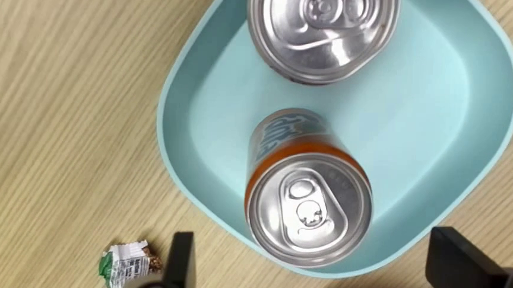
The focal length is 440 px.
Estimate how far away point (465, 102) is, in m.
0.277
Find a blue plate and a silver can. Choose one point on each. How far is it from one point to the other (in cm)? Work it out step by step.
Blue plate: at (423, 112), depth ≈ 28.2 cm
Silver can: at (322, 29), depth ≈ 16.3 cm
Difference across the image ≈ 9.1 cm
Depth difference = 28.2 - 16.3 = 11.9 cm
Straight-line distance = √(difference across the image² + depth difference²) = √(9.1² + 11.9²) = 15.0 cm
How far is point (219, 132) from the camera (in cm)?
29.1
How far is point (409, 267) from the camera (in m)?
0.323
